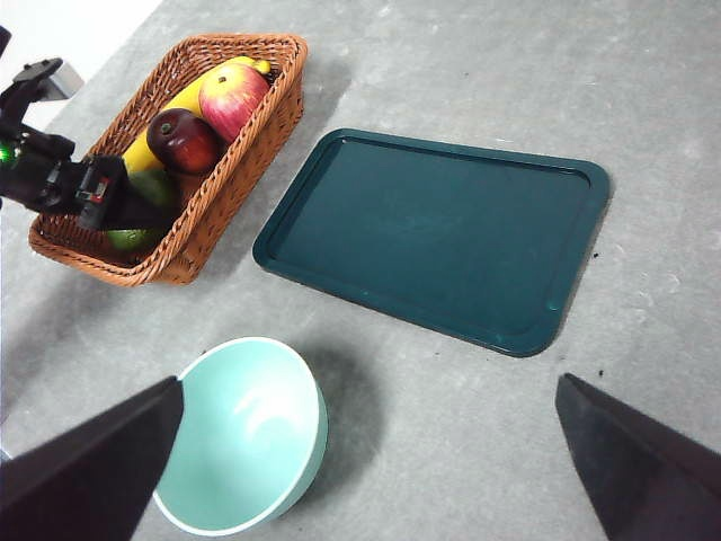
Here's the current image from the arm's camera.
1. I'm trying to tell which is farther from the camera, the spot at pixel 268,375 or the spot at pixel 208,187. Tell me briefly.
The spot at pixel 208,187 is the more distant one.
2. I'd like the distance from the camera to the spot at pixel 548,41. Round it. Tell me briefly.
Approximately 19 inches.
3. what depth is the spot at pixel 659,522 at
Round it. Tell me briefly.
Looks like 3 inches.
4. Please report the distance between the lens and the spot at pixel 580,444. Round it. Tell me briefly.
It's roughly 4 inches from the lens.
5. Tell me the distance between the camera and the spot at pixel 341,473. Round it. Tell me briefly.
That's 13 inches.
